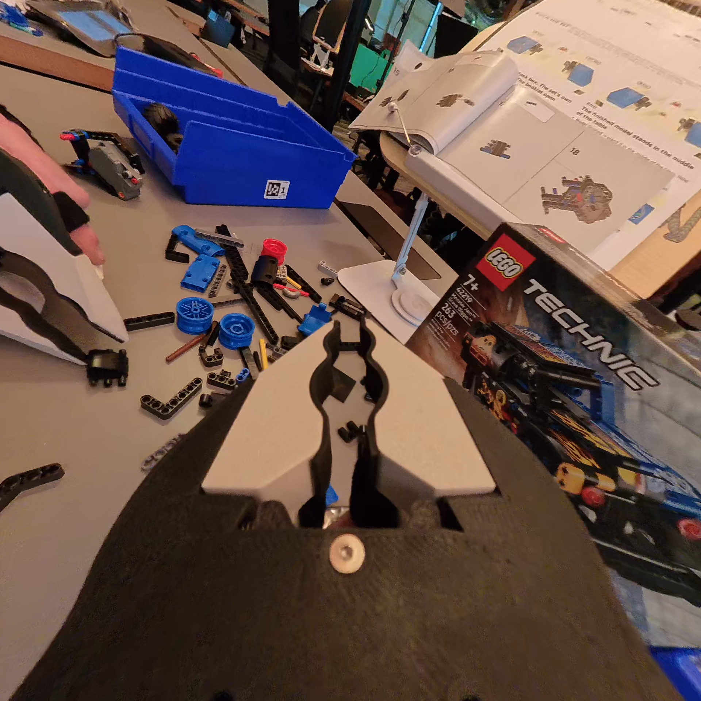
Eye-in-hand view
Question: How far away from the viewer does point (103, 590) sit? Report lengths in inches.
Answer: 1.9

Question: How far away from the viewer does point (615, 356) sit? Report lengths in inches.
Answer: 6.8

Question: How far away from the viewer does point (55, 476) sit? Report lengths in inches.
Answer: 6.7

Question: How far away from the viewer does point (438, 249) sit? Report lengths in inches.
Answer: 89.8

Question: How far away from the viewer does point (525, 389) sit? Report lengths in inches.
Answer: 8.4

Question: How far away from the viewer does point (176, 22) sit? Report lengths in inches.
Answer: 40.1

